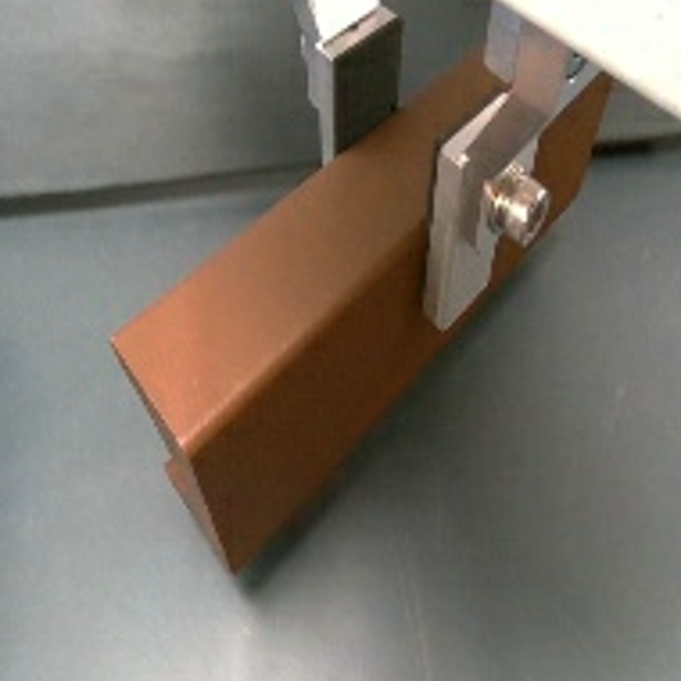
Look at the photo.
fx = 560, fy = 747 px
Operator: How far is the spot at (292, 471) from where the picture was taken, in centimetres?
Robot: 14.9 centimetres
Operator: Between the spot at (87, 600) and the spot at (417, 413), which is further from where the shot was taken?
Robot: The spot at (417, 413)
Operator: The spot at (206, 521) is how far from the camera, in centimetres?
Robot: 14.2 centimetres
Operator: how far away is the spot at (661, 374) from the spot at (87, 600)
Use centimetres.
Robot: 18.2 centimetres
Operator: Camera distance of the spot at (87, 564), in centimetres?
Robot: 15.7 centimetres
